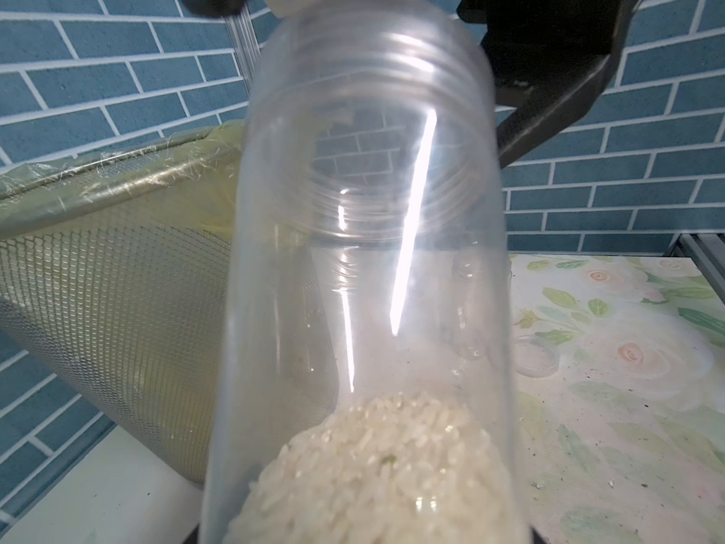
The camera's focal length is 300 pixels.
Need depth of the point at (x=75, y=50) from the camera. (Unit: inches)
Around 15.2 inches.
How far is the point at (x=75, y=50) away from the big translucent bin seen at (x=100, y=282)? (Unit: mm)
About 393 millimeters apart.
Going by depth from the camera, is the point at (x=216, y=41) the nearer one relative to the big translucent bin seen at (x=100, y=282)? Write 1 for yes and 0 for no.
0
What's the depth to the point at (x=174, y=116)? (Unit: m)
The camera is 0.500 meters from the point at (x=174, y=116).
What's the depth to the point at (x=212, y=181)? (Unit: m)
Estimated at 0.171 meters.
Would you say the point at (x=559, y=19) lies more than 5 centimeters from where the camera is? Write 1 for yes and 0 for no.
1
